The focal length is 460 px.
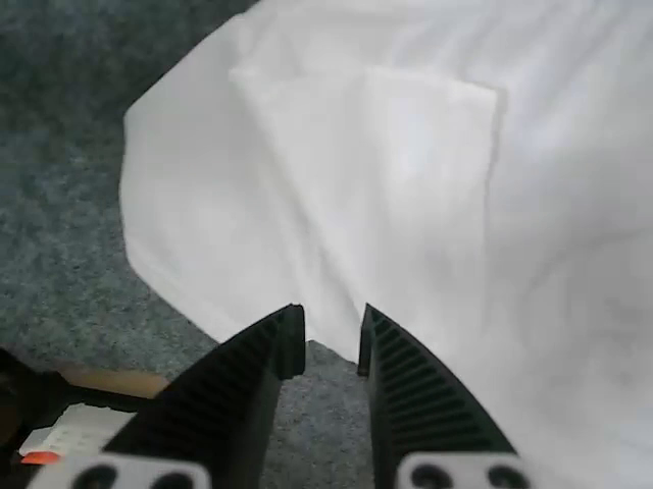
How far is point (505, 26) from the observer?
142mm

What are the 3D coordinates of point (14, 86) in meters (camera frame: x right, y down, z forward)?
(-0.111, -0.055, 0.157)

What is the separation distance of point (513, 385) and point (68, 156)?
21.4 centimetres

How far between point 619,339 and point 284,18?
0.19 m

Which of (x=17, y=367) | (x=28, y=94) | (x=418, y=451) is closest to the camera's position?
(x=418, y=451)

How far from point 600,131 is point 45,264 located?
21.8 cm

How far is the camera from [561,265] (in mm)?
185

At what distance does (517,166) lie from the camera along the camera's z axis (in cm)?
16.6

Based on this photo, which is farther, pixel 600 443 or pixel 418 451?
pixel 600 443

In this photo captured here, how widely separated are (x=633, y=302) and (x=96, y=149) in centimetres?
22.1

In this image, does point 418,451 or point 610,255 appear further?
point 610,255

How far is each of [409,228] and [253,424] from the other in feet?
0.36

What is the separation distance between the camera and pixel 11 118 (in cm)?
16.2

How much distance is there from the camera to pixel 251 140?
16.7cm

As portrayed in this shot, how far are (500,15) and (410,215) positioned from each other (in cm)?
7.3

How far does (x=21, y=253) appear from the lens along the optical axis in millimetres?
186

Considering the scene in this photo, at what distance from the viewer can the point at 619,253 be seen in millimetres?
181

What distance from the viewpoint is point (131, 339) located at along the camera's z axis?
8.64 inches

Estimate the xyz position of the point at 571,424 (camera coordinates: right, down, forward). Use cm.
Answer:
(11.7, 8.9, 23.0)

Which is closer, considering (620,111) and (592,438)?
(620,111)

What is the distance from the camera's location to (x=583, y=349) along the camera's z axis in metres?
0.21

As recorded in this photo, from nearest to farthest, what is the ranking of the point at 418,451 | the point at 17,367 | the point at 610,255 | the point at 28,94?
the point at 418,451 → the point at 28,94 → the point at 610,255 → the point at 17,367

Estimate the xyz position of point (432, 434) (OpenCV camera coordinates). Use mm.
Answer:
(18, 35, 85)
